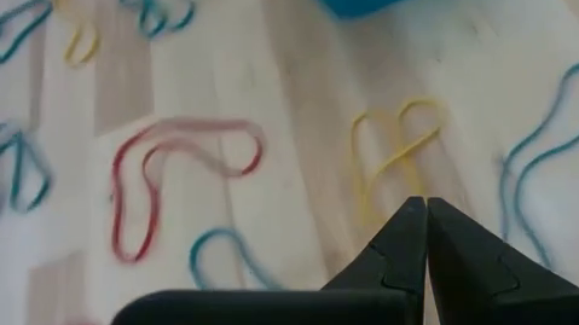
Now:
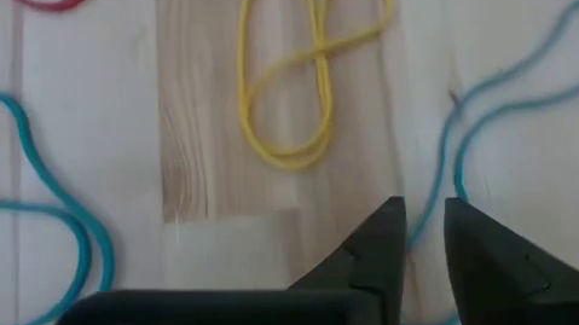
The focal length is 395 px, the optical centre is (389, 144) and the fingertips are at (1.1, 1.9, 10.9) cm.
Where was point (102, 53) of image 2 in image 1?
[273, 192]
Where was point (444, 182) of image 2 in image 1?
[510, 222]
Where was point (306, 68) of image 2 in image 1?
[396, 168]
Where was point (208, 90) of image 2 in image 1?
[339, 198]
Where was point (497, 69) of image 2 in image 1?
[525, 134]
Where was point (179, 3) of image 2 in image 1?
[310, 150]
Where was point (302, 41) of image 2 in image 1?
[389, 152]
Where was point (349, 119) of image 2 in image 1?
[432, 193]
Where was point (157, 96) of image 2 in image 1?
[310, 209]
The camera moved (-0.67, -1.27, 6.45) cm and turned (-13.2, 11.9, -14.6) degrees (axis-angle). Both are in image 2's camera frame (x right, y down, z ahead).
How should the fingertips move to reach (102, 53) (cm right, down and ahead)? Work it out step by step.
Match in image 1: (273, 192)
Lens distortion: small
With the camera's turn undone = (273, 192) rotated by (13.2, -11.9, 14.6) degrees = (179, 56)
Disparity in x = 179 - 102 = 77 px
Pixels from centre = 179 - 389 = -210 px
Depth = (focal length * move right - pixels from centre * move ahead) / disparity = (395 * (-0.67) - (-210) * 6.45) / 77 = (-264.65 - (-1354.5)) / 77 = 1089.85 / 77 = 14.2 cm
Right of the camera: about -10.4 cm
Down from the camera: about -3.3 cm
From the fingertips = (right, down, depth) - fingertips = (-10.4, -3.3, 14.2) - (1.1, 1.9, 10.9) = (-11.5, -5.2, 3.3) cm
Would the fingertips close on that exact spot? no
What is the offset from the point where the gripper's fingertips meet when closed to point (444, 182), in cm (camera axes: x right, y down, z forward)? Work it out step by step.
Match in image 1: (510, 222)
Lens distortion: small
With the camera's turn undone = (510, 222) rotated by (13.2, -11.9, 14.6) degrees = (412, 146)
Disparity in y = 146 - 182 = -36 px
Pixels from centre = 146 - 144 = 2 px
Depth = (focal length * move down - pixels from centre * move ahead) / disparity = (395 * (-1.27) - 2 * 6.45) / (-36) = (-501.65 - 12.9) / (-36) = -514.55 / (-36) = 14.3 cm
Right of the camera = (x - centre x) * depth / focal length = (444 - 389) * 14.3 / 395 = 2.0 cm
Down from the camera = (y - centre y) * depth / focal length = (182 - 144) * 14.3 / 395 = 1.4 cm
From the fingertips = (right, down, depth) - fingertips = (2.0, 1.4, 14.3) - (1.1, 1.9, 10.9) = (0.9, -0.5, 3.4) cm
Would the fingertips close on that exact spot? no
